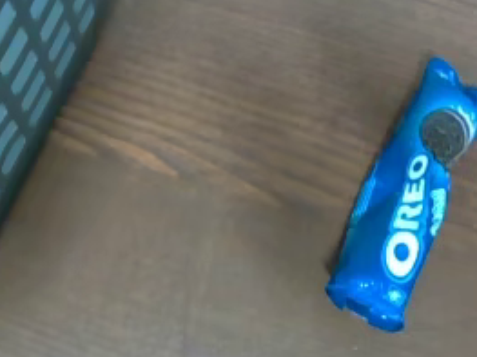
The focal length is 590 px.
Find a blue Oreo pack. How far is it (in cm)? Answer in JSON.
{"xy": [399, 209], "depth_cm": 38.6}
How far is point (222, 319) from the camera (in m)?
0.397
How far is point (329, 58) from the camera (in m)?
0.450
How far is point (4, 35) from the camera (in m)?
0.303
